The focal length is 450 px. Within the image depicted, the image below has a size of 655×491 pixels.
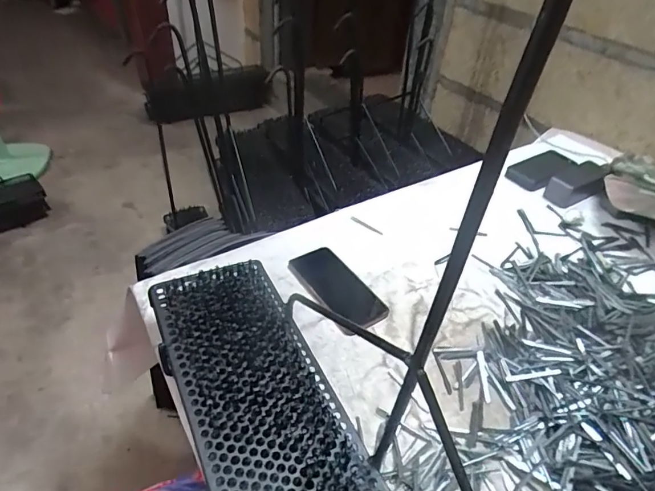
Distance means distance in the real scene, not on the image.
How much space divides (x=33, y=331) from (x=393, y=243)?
1.133 meters

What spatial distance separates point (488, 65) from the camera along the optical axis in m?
1.393

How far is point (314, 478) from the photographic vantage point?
1.320 ft

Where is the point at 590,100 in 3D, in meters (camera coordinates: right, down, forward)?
(0.645, -0.356, 1.105)

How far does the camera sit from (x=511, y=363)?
0.589 m

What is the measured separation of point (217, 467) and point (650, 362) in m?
0.552

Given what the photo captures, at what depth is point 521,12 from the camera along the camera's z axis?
114.1cm

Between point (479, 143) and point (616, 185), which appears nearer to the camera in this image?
point (616, 185)

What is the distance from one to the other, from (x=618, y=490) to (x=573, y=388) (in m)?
0.115

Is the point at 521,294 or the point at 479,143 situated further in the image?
the point at 479,143

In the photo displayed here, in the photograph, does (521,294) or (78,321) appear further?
(78,321)

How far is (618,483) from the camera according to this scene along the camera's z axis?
0.482 meters

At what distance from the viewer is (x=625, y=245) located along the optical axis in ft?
2.687

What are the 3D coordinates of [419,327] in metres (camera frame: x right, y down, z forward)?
(0.131, 0.117, 0.641)

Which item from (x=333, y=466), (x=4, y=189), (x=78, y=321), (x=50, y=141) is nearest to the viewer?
(x=333, y=466)

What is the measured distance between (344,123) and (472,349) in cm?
96.3

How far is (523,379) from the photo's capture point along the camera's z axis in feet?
1.876

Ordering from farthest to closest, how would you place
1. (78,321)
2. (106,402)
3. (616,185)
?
(78,321), (106,402), (616,185)

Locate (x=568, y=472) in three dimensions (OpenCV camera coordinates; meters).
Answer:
(0.258, 0.244, 0.483)

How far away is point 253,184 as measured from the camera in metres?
1.272

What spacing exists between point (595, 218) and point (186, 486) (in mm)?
842

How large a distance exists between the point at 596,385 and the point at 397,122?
3.424 ft

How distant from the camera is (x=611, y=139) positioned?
3.640 feet
